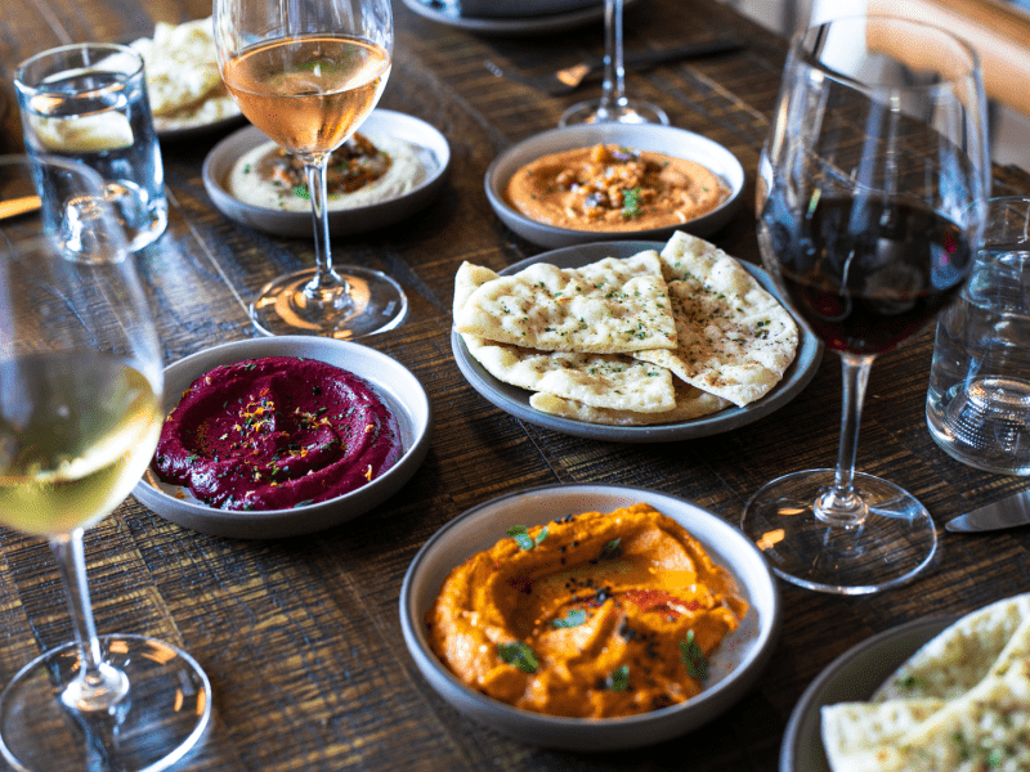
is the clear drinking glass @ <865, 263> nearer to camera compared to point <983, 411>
Yes.
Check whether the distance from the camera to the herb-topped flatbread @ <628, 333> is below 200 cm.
Yes.
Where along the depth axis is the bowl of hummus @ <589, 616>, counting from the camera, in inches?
24.8 in or so.
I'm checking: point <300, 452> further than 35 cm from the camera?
Yes.
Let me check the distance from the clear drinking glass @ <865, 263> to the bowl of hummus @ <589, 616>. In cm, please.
Just about 17.5 cm.
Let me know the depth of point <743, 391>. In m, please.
Roughly 0.737 m from the viewpoint.
